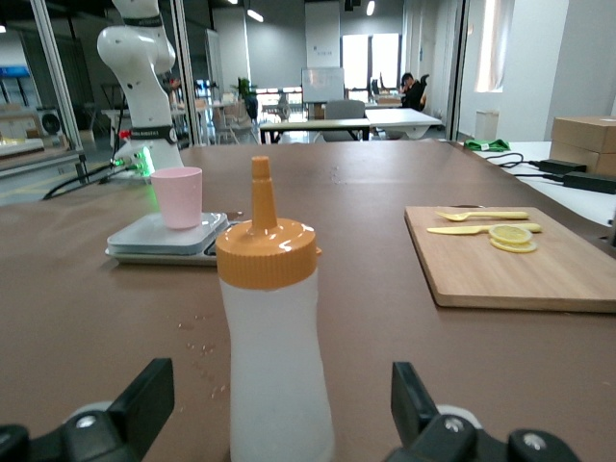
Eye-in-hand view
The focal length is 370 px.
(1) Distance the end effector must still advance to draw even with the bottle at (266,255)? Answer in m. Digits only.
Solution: 0.018
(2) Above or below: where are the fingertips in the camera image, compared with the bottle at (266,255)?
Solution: Below
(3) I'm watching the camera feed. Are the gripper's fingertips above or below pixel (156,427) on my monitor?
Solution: Above
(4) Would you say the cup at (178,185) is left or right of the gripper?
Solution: left
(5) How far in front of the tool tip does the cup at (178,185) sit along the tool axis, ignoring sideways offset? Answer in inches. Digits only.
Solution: 15.1
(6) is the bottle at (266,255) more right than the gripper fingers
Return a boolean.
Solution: False
